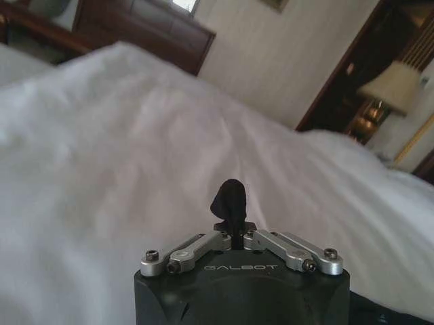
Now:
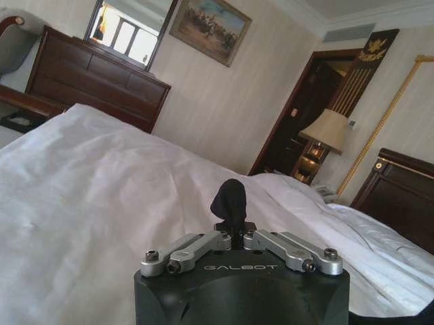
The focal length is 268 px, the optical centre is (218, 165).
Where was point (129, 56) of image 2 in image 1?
[173, 1]
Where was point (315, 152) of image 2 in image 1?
[374, 113]
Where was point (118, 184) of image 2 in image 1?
[166, 121]
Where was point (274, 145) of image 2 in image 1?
[324, 104]
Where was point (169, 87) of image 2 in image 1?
[214, 34]
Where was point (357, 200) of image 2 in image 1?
[419, 169]
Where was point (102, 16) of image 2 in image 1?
out of view
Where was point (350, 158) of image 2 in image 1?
[416, 122]
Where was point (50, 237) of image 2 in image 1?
[91, 167]
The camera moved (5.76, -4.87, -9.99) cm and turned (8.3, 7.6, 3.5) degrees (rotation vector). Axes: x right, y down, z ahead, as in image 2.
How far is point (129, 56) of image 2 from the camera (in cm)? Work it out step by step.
Match in image 1: (173, 1)
Lens distortion: small
With the camera's turn undone = (173, 1) rotated by (-8.3, -7.6, -3.5) degrees = (132, 50)
Parallax in y = 50 - 56 = -6 px, too small to triangulate
Depth by eye ~ 290.2 cm
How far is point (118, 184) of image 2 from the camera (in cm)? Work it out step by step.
Match in image 1: (166, 121)
Lens distortion: small
With the camera's turn undone = (166, 121) rotated by (-8.3, -7.6, -3.5) degrees = (127, 164)
Parallax in y = 164 - 184 = -20 px
Pixels from centre = 164 - 165 = -1 px
Depth = (focal length * move down - pixels from centre * move ahead) / parallax = (268 * (-4.87) - (-1) * (-9.99)) / (-20) = (-1305.16 - 9.99) / (-20) = -1315.15 / (-20) = 65.8 cm
